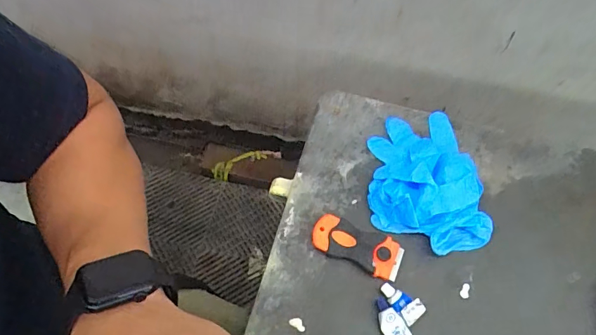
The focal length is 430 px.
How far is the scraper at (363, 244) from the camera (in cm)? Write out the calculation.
Edge pixels: (312, 229), (400, 263)
Physical size ≈ 9.9 cm
Size in pixels = sqrt((400 - 312)^2 + (263 - 229)^2) = 94 px
Depth = focal length * physical size / size in pixels = 430 * 9.9 / 94 = 45.3 cm
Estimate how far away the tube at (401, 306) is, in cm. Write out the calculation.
Edge pixels: (385, 282), (418, 319)
Physical size ≈ 4.8 cm
Size in pixels = sqrt((418 - 385)^2 + (319 - 282)^2) = 50 px
Depth = focal length * physical size / size in pixels = 430 * 4.8 / 50 = 41.3 cm
